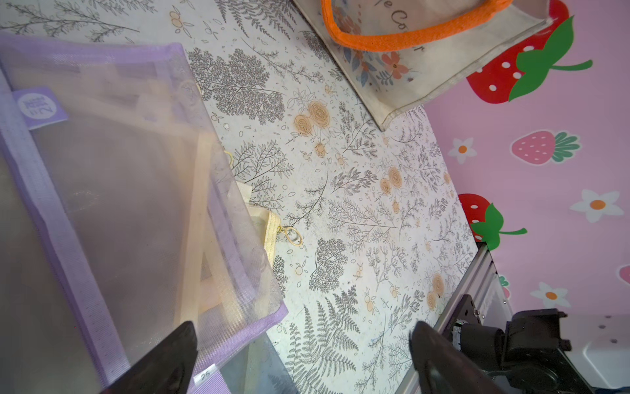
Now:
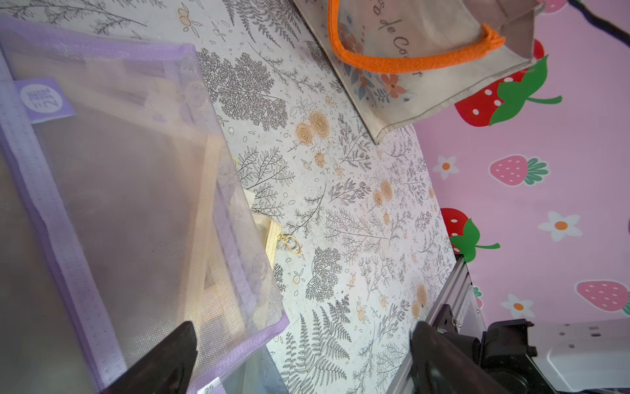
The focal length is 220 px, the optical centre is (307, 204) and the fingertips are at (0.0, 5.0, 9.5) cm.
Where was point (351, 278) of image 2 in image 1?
[358, 269]
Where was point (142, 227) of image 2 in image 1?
[138, 224]
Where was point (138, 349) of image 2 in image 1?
[140, 346]
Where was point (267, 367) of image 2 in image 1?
[270, 357]
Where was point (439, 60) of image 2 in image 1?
[440, 30]
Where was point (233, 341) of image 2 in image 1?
[231, 330]
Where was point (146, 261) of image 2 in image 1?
[143, 257]
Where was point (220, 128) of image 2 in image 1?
[212, 124]
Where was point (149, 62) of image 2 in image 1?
[141, 66]
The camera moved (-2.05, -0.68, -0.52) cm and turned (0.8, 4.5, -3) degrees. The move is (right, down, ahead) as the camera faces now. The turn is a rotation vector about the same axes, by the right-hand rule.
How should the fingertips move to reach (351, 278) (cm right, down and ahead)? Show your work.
In image 1: (358, 269)
Lens distortion: small
Without the rotation = (358, 269) rotated by (-0.8, -4.5, 3) degrees = (337, 274)
Parallax in x = 337 - 351 = -14 px
Pixels from centre = 337 - 307 = 30 px
Depth = (focal length * move right - pixels from centre * move ahead) / parallax = (220 * (-2.05) - 30 * (-0.52)) / (-14) = (-451 - (-15.6)) / (-14) = -435.4 / (-14) = 31.1 cm
Right of the camera ≈ 6.3 cm
Down from the camera ≈ 9.8 cm
From the fingertips = (right, down, depth) - fingertips = (6.3, 9.8, 31.1) - (0.0, 5.0, 9.5) = (6.3, 4.8, 21.6) cm
Would closing now pinch that exact spot? no
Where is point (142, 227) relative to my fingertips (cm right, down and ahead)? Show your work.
In image 1: (138, 224)
Lens distortion: small
Without the rotation = (138, 224) rotated by (-0.8, -4.5, 3) degrees = (107, 219)
Parallax in x = 107 - 142 = -35 px
Pixels from centre = 107 - 307 = -200 px
Depth = (focal length * move right - pixels from centre * move ahead) / parallax = (220 * (-2.05) - (-200) * (-0.52)) / (-35) = (-451 - 104) / (-35) = -555 / (-35) = 15.9 cm
Right of the camera ≈ -11.9 cm
Down from the camera ≈ 1.5 cm
From the fingertips = (right, down, depth) - fingertips = (-11.9, 1.5, 15.9) - (0.0, 5.0, 9.5) = (-11.9, -3.5, 6.4) cm
Would closing now pinch that exact spot? no
